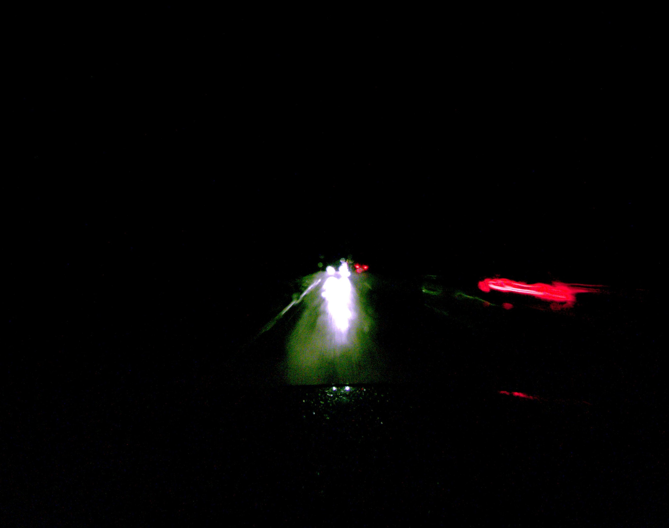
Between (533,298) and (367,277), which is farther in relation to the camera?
(367,277)

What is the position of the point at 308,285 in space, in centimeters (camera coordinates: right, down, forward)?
(-187, 124, 1580)

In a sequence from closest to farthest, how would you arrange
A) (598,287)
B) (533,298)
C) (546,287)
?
(598,287) < (546,287) < (533,298)

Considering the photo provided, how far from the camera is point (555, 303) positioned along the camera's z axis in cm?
329

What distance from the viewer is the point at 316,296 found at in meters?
11.9

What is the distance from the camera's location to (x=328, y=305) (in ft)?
31.1

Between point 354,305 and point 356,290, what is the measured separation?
462cm

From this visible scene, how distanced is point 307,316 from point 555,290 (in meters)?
5.98

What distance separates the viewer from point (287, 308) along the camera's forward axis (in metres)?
8.24

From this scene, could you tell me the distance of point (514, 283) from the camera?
13.4 ft

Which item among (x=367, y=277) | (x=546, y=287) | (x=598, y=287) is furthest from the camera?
(x=367, y=277)

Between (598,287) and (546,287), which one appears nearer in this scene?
(598,287)

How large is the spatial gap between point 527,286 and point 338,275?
2478 centimetres

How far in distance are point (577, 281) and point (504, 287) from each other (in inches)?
55.8

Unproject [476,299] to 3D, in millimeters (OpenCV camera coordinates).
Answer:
(3048, 707, 5099)

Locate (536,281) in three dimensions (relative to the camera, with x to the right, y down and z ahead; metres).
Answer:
(3.26, 0.23, 3.80)

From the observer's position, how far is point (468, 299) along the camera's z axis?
17.5ft

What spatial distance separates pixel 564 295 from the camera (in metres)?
3.24

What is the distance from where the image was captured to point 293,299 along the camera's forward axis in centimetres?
994

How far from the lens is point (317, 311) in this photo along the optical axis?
330 inches

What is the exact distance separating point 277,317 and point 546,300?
5.95m

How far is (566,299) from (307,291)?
36.9ft
